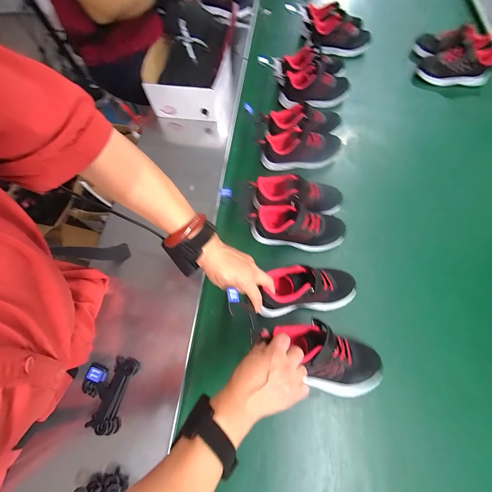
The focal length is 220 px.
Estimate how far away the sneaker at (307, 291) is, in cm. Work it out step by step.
Edge pixels: (261, 294), (355, 282)
Physical size across the view ≈ 17.0 cm
Apparent size = √((355 − 261)² + (294 − 282)²) = 95 px
Depth = focal length × physical size / apparent size = 220 × 17.0 / 95 = 39.4 cm
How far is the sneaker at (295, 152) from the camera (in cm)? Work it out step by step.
Edge pixels: (260, 151), (340, 146)
Physical size across the view ≈ 20.1 cm
Apparent size = √((340 − 260)² + (151 − 146)²) = 80 px
Depth = focal length × physical size / apparent size = 220 × 20.1 / 80 = 55.3 cm
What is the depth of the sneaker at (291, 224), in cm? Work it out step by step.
Edge pixels: (248, 218), (345, 235)
Physical size across the view ≈ 20.2 cm
Apparent size = √((345 − 248)² + (235 − 218)²) = 98 px
Depth = focal length × physical size / apparent size = 220 × 20.2 / 98 = 45.3 cm
